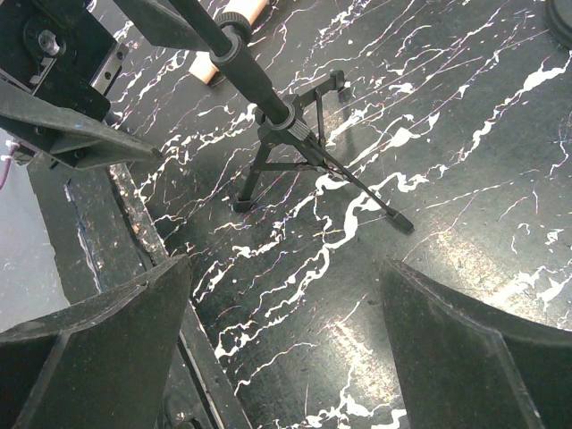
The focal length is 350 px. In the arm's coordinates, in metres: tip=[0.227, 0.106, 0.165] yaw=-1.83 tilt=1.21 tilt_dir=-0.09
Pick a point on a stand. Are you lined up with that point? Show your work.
Stand: at (281, 121)
Going straight down, the gripper lands at: (361, 296)
Error right in the image ~ -0.024 m
Error up in the image ~ 0.107 m
Image right, in the arm's axes = (cos(yaw), sin(yaw)) = (cos(-1.83), sin(-1.83)) = (-0.256, -0.967)
Image up, in the arm's axes = (-sin(yaw), cos(yaw)) = (0.967, -0.256)
Move = error right * image right + error up * image up = -0.024 * (-0.256, -0.967) + 0.107 * (0.967, -0.256) = (0.110, -0.004) m
New position = tip + move = (0.227, 0.106) + (0.110, -0.004) = (0.337, 0.102) m
Length of the move = sqrt(0.110**2 + (-0.004)**2) = 0.110 m
Lined up (within 0.02 m)? 0.110 >= 0.02, so no
